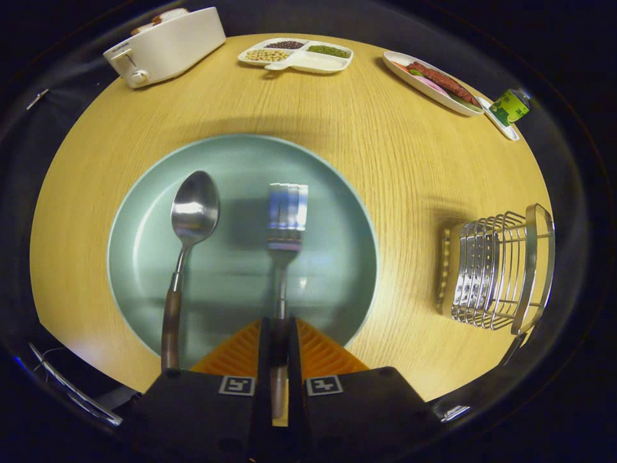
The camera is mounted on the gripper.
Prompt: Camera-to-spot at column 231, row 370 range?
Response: 7.0 centimetres.

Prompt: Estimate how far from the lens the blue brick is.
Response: Blue brick not visible.

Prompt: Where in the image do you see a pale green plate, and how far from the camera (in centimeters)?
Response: column 315, row 167, 15.2 centimetres

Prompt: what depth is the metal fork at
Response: 14.9 centimetres.

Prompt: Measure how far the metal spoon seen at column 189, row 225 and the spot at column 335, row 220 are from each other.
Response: 11.3 centimetres.

